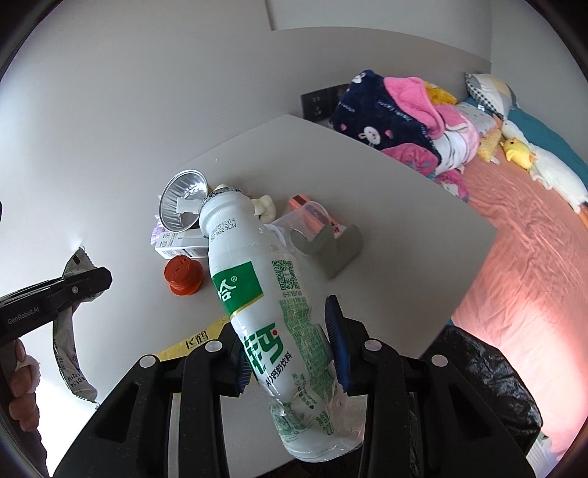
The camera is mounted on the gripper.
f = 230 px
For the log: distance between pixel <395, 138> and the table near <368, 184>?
That's roughly 22.3 cm.

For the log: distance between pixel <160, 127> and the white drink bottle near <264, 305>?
That's roughly 41.9 cm.

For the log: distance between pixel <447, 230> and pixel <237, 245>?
That's roughly 24.8 cm.

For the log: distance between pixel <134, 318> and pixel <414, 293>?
That's roughly 32.0 cm.

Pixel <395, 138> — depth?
About 40.9 cm.

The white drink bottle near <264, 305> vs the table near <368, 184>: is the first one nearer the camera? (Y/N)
Y.

